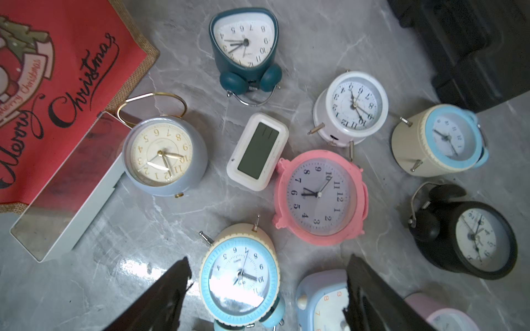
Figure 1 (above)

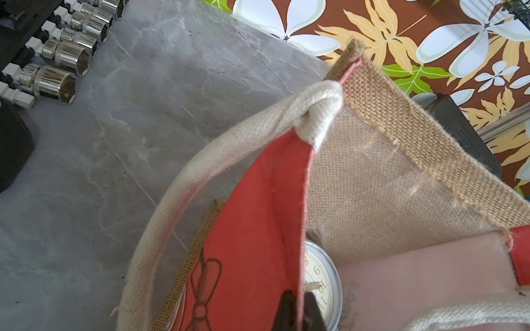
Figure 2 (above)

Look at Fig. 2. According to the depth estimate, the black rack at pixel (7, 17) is 290 mm from the camera.
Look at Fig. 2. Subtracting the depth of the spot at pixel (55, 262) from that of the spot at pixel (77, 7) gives 88 mm.
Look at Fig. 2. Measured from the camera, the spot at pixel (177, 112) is 351 mm away.
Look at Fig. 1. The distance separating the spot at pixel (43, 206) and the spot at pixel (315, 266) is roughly 334 mm.
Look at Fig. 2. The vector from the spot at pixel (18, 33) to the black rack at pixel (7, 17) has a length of 18 mm.
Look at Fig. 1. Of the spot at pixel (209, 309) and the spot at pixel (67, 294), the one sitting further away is the spot at pixel (67, 294).
